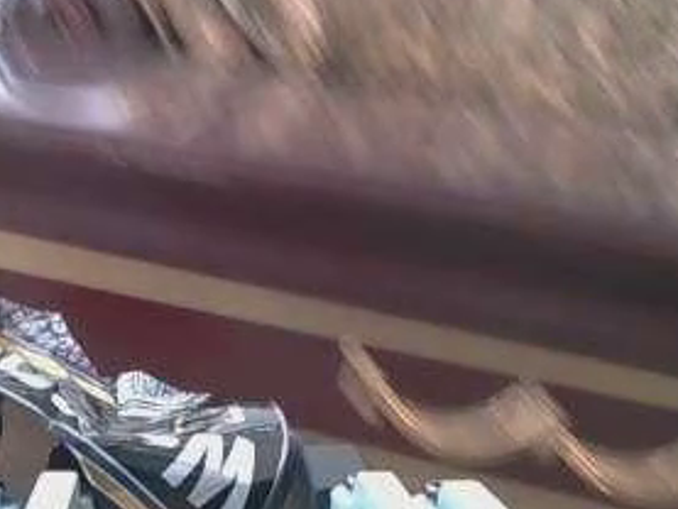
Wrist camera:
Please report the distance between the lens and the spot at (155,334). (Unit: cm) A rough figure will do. 64 centimetres
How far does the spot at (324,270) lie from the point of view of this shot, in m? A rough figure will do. 0.61 metres
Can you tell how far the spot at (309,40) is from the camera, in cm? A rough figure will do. 196 centimetres
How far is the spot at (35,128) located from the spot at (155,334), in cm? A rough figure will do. 16 centimetres
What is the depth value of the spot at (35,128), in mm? 579 millimetres
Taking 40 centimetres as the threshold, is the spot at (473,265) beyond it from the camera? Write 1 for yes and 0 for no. 1
